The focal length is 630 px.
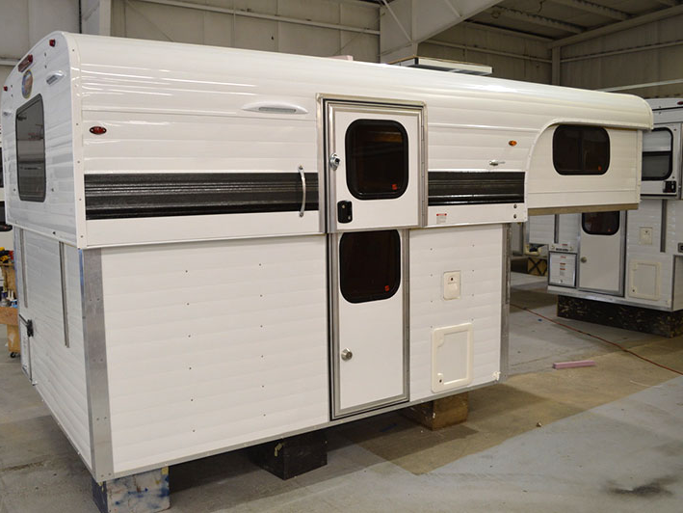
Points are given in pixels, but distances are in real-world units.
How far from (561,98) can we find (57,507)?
4.45m

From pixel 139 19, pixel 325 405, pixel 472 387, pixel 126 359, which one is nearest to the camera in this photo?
pixel 126 359

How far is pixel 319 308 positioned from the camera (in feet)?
12.4

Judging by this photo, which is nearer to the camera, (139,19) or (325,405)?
(325,405)

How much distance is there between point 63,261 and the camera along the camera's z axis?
342 cm

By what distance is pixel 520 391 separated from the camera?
5.58 metres

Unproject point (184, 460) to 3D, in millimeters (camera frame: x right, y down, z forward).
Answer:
(-836, 1085, 3348)

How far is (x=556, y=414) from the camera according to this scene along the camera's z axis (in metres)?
5.04

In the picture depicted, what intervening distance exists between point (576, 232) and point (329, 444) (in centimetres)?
490

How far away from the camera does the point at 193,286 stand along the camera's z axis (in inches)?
131

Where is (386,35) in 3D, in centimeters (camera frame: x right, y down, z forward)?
(94, -460, 1313)

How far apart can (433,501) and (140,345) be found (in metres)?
1.88

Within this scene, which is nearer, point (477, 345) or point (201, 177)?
point (201, 177)

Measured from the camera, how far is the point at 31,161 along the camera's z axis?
3.96 meters

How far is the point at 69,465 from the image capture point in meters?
4.15

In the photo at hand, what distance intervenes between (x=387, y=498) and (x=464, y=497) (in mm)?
452

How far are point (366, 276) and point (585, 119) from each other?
239 centimetres

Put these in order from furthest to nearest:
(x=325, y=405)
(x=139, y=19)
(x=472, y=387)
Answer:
(x=139, y=19), (x=472, y=387), (x=325, y=405)

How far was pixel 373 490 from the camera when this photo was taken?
3779 mm

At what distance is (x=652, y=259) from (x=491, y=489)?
4615 mm

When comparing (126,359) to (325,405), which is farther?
(325,405)

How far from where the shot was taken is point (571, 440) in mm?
4538

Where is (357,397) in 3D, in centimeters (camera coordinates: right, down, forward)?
(10, 89, 395)
